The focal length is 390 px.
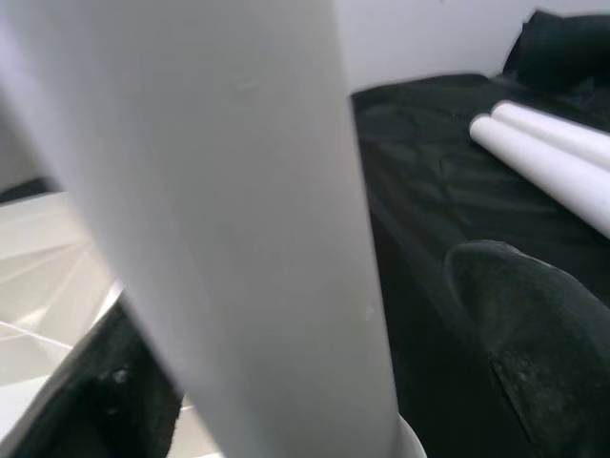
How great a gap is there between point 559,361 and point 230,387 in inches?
2.09

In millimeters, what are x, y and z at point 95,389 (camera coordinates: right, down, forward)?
(-32, 25, 58)

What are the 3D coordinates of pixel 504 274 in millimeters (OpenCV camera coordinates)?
(41, 11, 78)

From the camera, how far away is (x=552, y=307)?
65 mm

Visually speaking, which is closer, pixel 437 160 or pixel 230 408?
pixel 230 408

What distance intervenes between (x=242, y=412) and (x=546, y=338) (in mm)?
52

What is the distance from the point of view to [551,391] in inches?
2.43

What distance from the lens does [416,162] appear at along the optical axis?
41.5 centimetres

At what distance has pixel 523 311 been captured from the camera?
7.0cm

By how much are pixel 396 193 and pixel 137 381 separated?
1.108 feet

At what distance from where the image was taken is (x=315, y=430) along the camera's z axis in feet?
0.217

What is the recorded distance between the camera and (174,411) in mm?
69

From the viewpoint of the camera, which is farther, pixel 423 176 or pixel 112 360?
pixel 423 176

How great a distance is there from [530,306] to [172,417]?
67 mm

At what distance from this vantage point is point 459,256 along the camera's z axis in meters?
0.096

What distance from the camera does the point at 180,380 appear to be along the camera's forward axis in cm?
6.7
